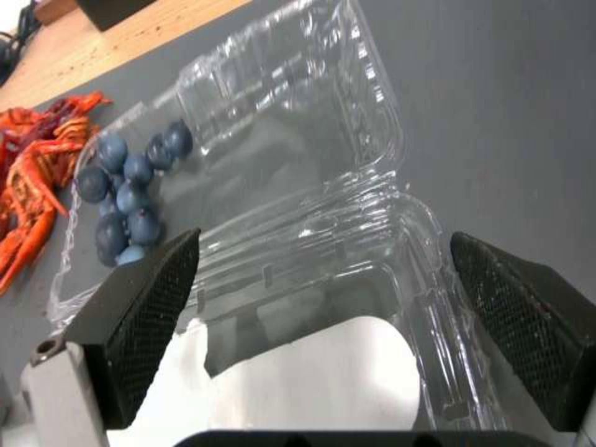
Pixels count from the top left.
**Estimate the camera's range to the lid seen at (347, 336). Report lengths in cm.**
10.6 cm from the camera.

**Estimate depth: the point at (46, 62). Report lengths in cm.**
Around 44.7 cm.

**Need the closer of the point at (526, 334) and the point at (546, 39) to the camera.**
That would be the point at (526, 334).

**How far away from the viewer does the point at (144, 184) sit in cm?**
21.2 cm.

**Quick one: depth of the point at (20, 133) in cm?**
It's 31.0 cm away.

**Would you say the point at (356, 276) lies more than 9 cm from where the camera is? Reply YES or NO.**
YES

